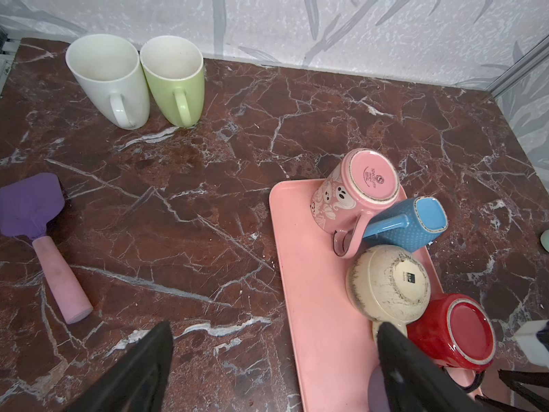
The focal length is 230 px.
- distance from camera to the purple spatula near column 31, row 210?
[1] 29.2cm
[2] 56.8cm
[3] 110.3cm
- 1
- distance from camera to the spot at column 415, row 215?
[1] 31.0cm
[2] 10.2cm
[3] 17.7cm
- 1
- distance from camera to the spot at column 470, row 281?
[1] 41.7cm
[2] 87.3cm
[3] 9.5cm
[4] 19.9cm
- 1
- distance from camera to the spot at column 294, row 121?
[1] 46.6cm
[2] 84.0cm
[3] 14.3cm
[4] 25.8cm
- 1
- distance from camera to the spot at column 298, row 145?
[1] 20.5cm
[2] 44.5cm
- 2
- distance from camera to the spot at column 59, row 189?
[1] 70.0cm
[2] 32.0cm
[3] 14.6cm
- 2
